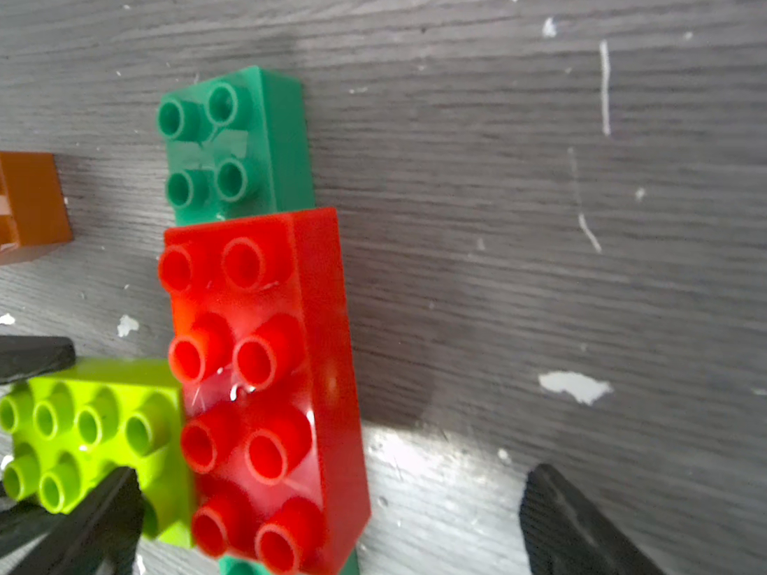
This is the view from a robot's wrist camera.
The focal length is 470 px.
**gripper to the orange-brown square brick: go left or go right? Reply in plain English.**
With the gripper as reference, the orange-brown square brick sits to the left.

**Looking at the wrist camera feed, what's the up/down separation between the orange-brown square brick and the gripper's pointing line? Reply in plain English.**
In the eye-in-hand camera, the up/down gap between the gripper's aim and the orange-brown square brick is 2 centimeters up.

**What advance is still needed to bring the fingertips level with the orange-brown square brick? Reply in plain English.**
The axial distance from the jaws to the orange-brown square brick is 8 centimeters.

